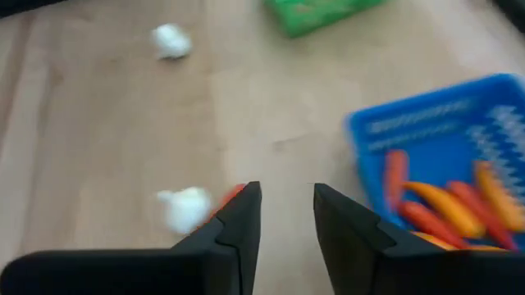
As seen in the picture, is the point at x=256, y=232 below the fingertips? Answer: yes
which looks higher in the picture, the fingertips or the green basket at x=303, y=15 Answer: the green basket at x=303, y=15
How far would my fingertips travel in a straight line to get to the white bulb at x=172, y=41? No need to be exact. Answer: roughly 24 centimetres
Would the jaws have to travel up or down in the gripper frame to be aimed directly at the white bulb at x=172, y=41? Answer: up
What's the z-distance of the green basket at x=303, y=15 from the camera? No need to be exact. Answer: roughly 26 centimetres
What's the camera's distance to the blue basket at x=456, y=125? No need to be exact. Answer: roughly 21 centimetres
